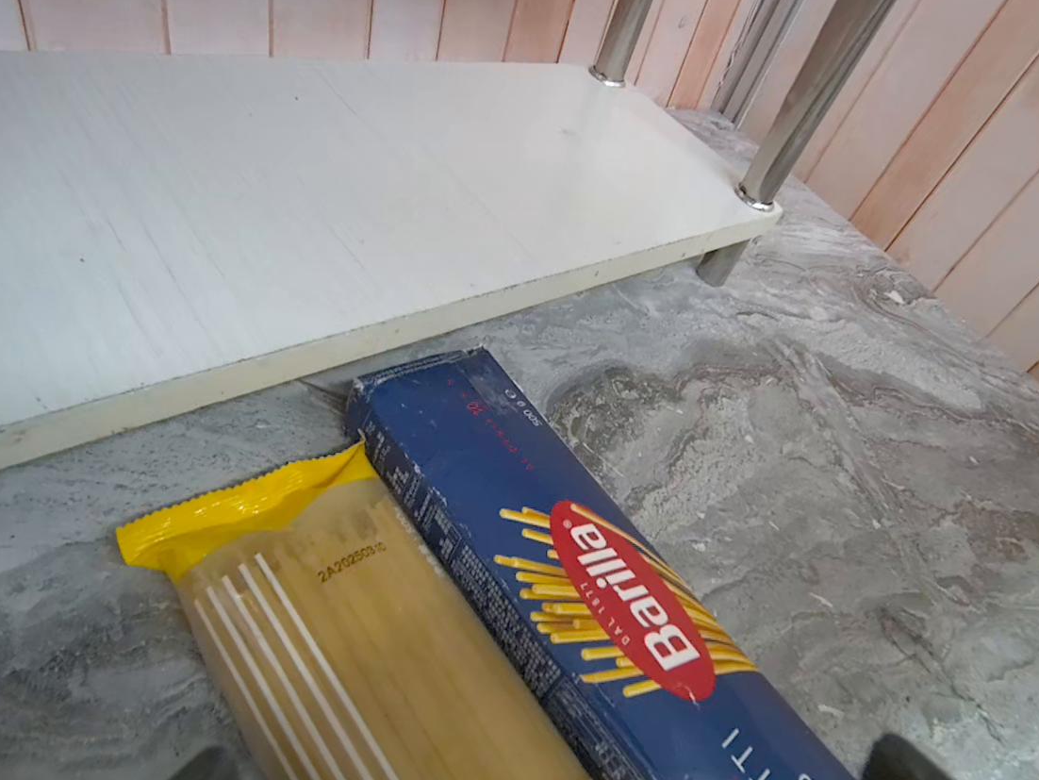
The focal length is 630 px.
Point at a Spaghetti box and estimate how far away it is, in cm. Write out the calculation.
Pixel: (703, 755)
Endpoints: (553, 719), (705, 608)
Apparent size = √((705 - 553)² + (719 - 608)²) = 188 px
Physical size ≈ 6.8 cm
Distance from the camera = focal length × physical size / apparent size = 630 × 6.8 / 188 = 22.8 cm
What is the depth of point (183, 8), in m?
0.430
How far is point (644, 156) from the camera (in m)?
0.437
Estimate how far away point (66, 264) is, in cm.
21.5
